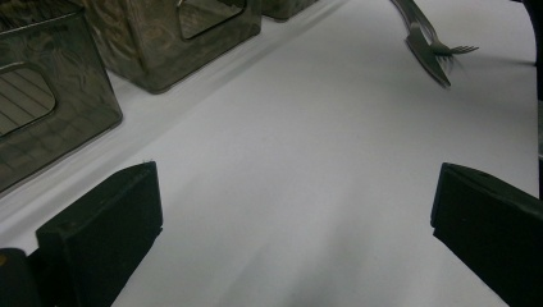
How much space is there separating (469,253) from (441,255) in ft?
0.318

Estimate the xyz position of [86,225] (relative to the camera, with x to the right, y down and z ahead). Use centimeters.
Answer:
(-4.0, 1.6, 5.9)

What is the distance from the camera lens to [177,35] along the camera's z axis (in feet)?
0.688

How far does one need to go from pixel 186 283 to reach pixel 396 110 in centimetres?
20.2

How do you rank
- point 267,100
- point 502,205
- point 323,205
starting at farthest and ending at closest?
1. point 267,100
2. point 323,205
3. point 502,205

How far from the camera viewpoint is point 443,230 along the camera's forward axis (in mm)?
76

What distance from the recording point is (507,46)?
0.323 m

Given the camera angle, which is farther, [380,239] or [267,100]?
[267,100]

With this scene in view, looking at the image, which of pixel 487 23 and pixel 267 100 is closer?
pixel 267 100

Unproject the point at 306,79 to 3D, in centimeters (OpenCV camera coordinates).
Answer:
(3.2, -6.8, 25.4)

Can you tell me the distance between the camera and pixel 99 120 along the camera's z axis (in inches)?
7.27

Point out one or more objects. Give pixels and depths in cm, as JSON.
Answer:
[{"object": "fork", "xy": [438, 47], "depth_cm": 30.1}]

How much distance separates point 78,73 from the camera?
16.0 centimetres

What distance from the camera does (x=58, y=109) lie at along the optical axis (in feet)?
0.522

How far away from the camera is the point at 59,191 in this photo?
0.539 ft

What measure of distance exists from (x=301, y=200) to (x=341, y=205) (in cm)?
2.4

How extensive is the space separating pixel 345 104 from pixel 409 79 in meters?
0.082

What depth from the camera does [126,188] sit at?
0.073 meters
